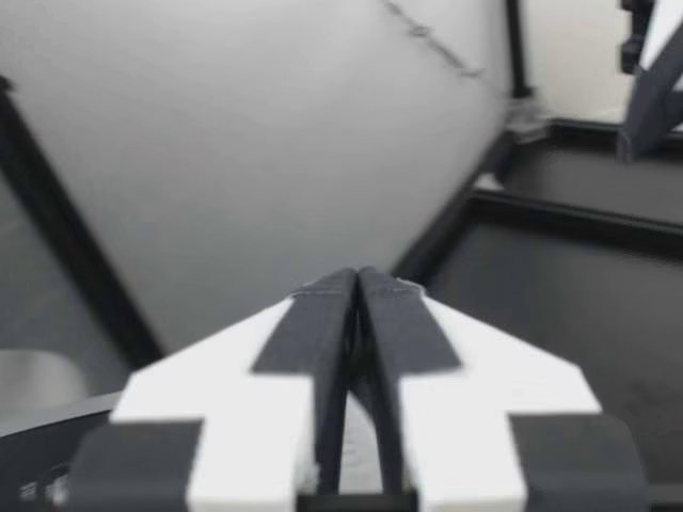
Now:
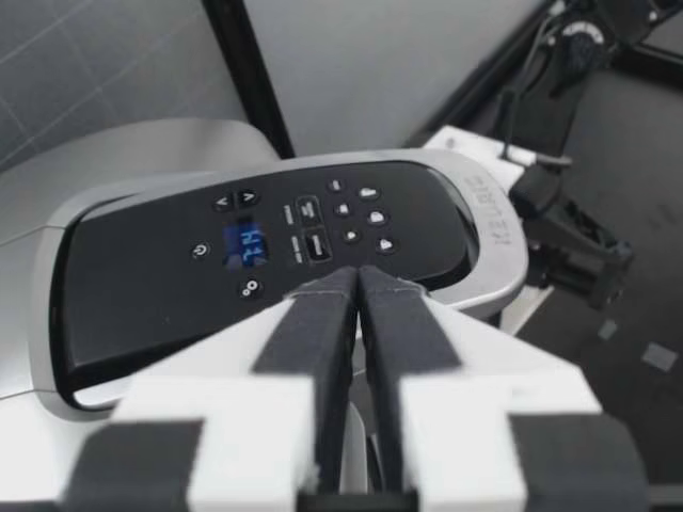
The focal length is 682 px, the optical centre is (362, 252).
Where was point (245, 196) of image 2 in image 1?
out of view
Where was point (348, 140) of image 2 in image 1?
hidden
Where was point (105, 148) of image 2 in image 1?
out of view
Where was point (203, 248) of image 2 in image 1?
out of view
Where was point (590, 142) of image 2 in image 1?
[544, 317]
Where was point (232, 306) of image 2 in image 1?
out of view
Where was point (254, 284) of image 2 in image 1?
out of view
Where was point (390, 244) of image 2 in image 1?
out of view
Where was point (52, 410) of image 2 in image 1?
out of view
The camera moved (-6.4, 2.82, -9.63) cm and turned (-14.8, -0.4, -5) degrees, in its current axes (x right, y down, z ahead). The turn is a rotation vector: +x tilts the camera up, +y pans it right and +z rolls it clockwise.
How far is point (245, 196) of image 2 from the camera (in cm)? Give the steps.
Match in image 1: out of view, so can't triangulate
Estimated depth ≈ 30.3 cm
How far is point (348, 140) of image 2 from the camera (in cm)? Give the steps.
Match in image 1: hidden, so can't triangulate
Estimated depth ≈ 62.4 cm
